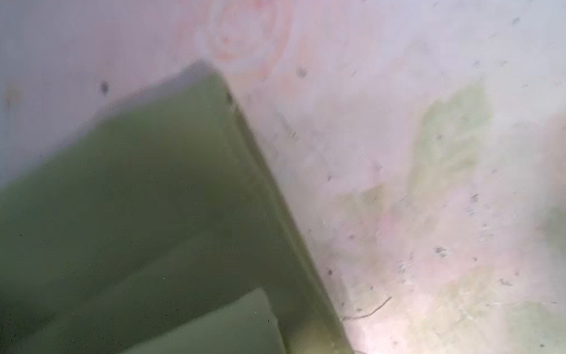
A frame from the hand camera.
From this vantage point, how far off is the point at [371, 47]?
Answer: Approximately 0.158 meters
Could you check if the point at [21, 13] is closer to the camera than 0.3 meters?
Answer: Yes
Would you say the point at [142, 32] or the point at [30, 273] is farther from the camera?
Answer: The point at [142, 32]
What's the z-distance of the point at [543, 128] from the camera?
Answer: Approximately 0.152 meters
please estimate depth for the point at [195, 126]
Answer: Approximately 0.153 meters
